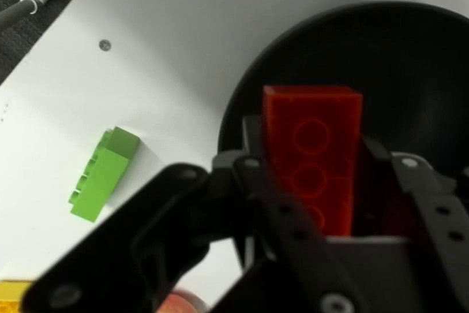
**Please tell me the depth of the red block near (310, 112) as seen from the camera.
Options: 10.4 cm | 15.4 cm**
15.4 cm

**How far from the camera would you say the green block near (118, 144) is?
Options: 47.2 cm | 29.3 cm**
29.3 cm

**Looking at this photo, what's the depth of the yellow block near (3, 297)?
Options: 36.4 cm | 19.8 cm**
36.4 cm

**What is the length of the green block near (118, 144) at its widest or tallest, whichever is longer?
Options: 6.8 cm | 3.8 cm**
6.8 cm

